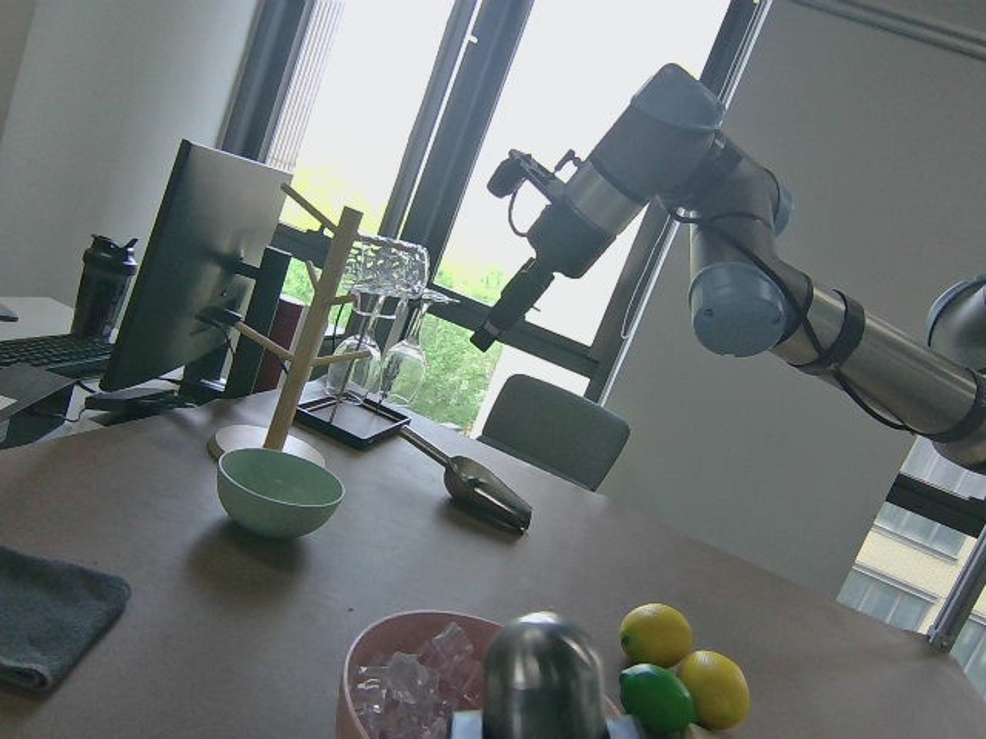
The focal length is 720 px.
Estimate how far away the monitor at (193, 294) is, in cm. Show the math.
Real size ≈ 32.0 cm
Endpoints: (167, 373), (240, 157)
Size in the image = √((240 − 167)² + (373 − 157)²) = 228 px
Distance = focal length × real size ÷ size in the image = 720 × 32.0 ÷ 228 = 101.1 cm
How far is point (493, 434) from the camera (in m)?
2.311
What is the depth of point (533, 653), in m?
0.168
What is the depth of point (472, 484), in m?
1.010
